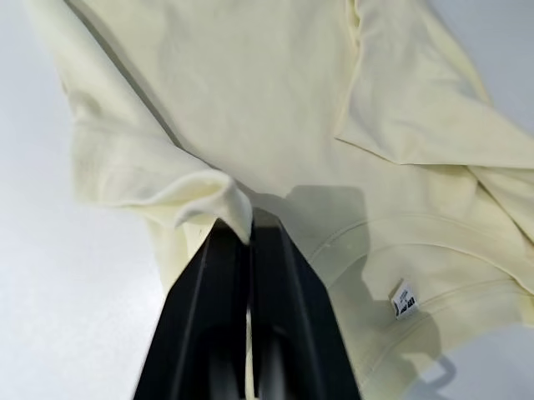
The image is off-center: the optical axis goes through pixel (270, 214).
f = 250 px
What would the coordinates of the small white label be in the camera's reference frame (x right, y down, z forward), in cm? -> 7.7, 5.0, 14.2
